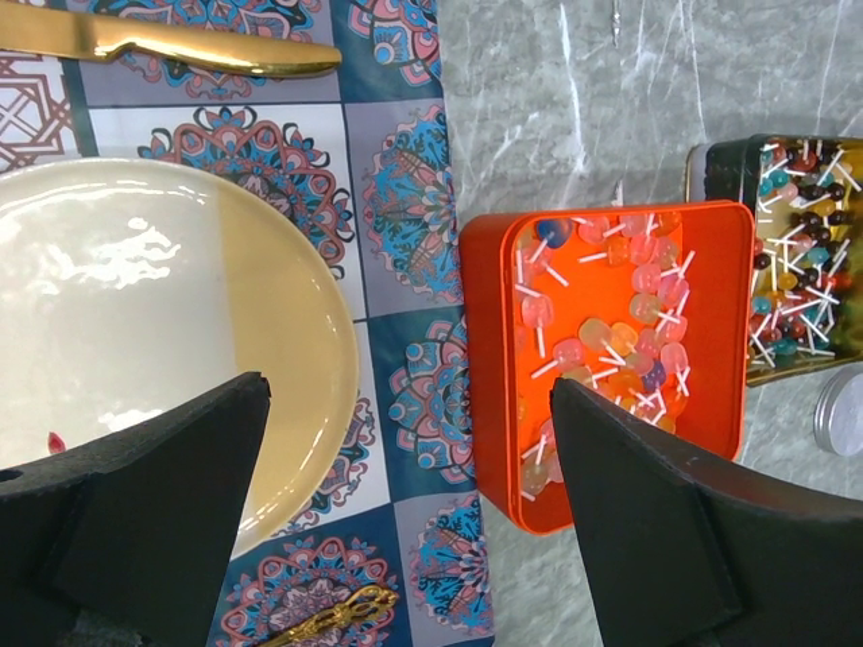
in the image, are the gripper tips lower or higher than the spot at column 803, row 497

Higher.

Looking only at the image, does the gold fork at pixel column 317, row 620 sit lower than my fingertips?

Yes.

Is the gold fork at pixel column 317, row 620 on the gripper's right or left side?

Left.

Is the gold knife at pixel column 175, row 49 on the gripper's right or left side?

Left.

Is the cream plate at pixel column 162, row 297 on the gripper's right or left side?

Left.

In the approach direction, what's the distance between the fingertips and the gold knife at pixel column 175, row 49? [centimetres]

16.4 centimetres.

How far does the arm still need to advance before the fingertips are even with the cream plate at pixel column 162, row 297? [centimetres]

8.6 centimetres.

